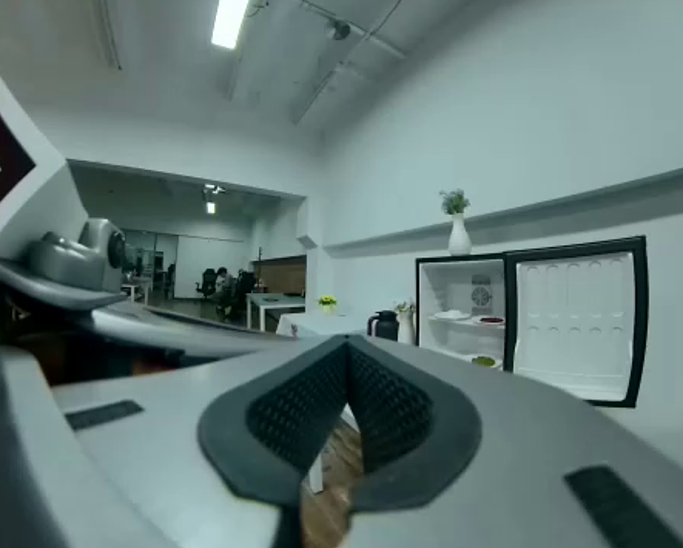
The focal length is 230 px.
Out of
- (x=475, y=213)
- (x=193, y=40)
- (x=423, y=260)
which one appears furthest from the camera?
(x=193, y=40)

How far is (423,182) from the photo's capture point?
4.868 feet

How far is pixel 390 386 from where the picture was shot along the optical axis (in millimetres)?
87

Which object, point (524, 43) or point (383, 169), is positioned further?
point (383, 169)

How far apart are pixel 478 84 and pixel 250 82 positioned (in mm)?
2354

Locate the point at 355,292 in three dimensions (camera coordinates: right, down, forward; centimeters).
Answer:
(14.5, 19.8, 247.8)

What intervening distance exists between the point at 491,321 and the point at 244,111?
10.730 feet

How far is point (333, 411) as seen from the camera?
0.109 metres

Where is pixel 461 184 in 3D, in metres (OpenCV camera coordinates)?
(0.729, -0.518, 1.225)

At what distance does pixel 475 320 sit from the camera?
84.8 cm

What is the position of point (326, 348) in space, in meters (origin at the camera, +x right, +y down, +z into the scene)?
(-0.007, 0.034, 0.106)

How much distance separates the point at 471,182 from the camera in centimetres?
116.6

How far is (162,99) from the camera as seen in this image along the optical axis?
1827 mm

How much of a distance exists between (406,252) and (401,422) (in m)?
1.867

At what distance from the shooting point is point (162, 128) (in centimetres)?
189.8

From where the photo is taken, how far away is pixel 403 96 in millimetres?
1571

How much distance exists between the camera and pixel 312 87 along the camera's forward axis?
2.160 meters

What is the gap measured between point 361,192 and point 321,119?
1.458 meters

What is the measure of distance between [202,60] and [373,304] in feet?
10.398

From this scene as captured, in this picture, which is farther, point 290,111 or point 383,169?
point 290,111

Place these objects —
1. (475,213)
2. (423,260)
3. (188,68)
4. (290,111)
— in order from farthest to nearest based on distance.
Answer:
1. (290,111)
2. (188,68)
3. (475,213)
4. (423,260)

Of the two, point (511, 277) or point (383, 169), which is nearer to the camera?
point (511, 277)

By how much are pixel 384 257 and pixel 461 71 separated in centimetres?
160.4
